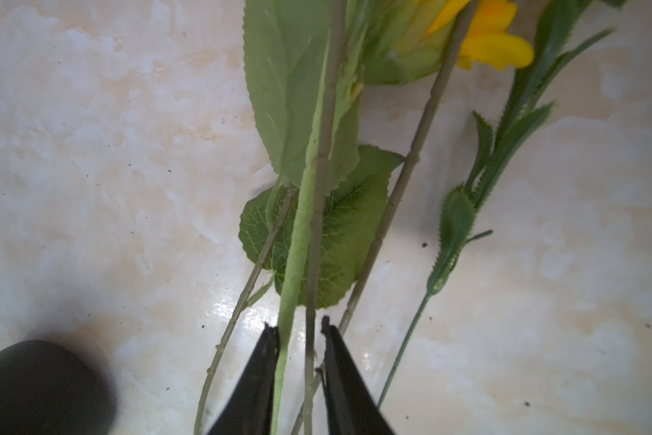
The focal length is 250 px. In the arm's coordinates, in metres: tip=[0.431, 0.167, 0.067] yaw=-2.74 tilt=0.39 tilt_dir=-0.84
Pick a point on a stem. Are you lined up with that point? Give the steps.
Stem: pixel (246, 291)
Going straight down, the gripper lands at: (312, 284)
Offset right in the image ≈ -0.042 m
Offset up in the image ≈ -0.007 m
Image right, in the arm's axes = (cos(yaw), sin(yaw)) = (cos(-2.74), sin(-2.74)) = (-0.920, -0.391)
Image up, in the arm's axes = (-sin(yaw), cos(yaw)) = (0.391, -0.920)
Move = offset right × image right + offset up × image up = -0.042 × (-0.920, -0.391) + (-0.007) × (0.391, -0.920) = (0.036, 0.023) m
Goal = tip + move = (0.431, 0.167) + (0.036, 0.023) = (0.467, 0.190) m
Distance to move = √(0.036² + 0.023²) = 0.043 m
Lined up (within 0.02 m)? 0.043 ≥ 0.02, so no
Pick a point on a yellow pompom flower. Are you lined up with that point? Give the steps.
Yellow pompom flower: pixel (415, 14)
Going straight down, the gripper lands at: (312, 284)
Offset right in the image ≈ 0.034 m
Offset up in the image ≈ 0.103 m
Image right, in the arm's axes = (cos(yaw), sin(yaw)) = (cos(-2.74), sin(-2.74)) = (-0.920, -0.391)
Image up, in the arm's axes = (-sin(yaw), cos(yaw)) = (0.391, -0.920)
Move = offset right × image right + offset up × image up = 0.034 × (-0.920, -0.391) + 0.103 × (0.391, -0.920) = (0.009, -0.108) m
Goal = tip + move = (0.431, 0.167) + (0.009, -0.108) = (0.440, 0.059) m
Distance to move = √(0.009² + (-0.108)²) = 0.108 m
Lined up (within 0.02 m)? 0.108 ≥ 0.02, so no
